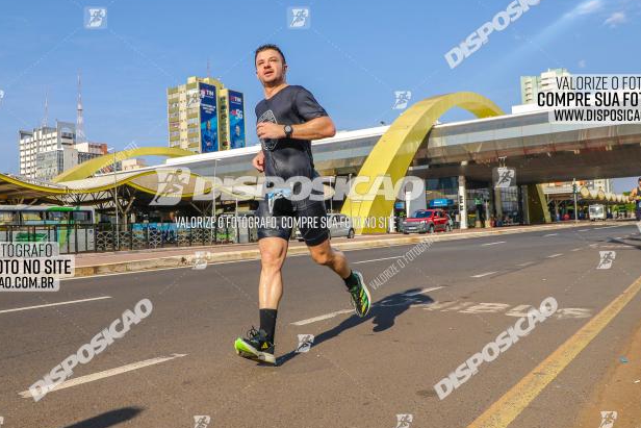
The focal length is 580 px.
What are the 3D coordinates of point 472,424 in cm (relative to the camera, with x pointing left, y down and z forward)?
(-78, 108, 304)

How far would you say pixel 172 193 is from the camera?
4282 centimetres

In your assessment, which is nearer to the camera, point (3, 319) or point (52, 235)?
point (3, 319)

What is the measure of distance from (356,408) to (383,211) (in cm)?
4843

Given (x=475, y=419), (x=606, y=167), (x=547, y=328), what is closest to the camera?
(x=475, y=419)

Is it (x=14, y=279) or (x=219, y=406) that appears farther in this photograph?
(x=14, y=279)

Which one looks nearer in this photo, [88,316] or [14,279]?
[88,316]

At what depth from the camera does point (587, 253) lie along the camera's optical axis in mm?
16541

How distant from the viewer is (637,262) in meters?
13.5

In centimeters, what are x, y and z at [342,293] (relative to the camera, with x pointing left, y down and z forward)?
(-32, 114, 846)

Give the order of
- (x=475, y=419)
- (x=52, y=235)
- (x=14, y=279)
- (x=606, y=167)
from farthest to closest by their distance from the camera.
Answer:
(x=606, y=167) → (x=52, y=235) → (x=14, y=279) → (x=475, y=419)

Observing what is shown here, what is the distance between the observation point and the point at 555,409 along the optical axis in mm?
3308

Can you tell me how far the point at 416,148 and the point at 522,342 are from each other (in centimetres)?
4758

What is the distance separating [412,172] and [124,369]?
57.3 meters

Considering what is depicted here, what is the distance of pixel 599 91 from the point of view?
39345 mm

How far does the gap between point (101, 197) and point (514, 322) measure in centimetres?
3961

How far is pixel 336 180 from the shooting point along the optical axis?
62.6 metres

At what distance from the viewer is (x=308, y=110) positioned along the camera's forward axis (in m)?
4.29

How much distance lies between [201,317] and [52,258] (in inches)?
447

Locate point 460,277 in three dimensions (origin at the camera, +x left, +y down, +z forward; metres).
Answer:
(-2.52, 1.14, 10.67)

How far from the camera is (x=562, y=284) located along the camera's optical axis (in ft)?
30.9

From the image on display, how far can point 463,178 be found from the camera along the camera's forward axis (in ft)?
196

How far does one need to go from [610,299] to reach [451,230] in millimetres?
47765
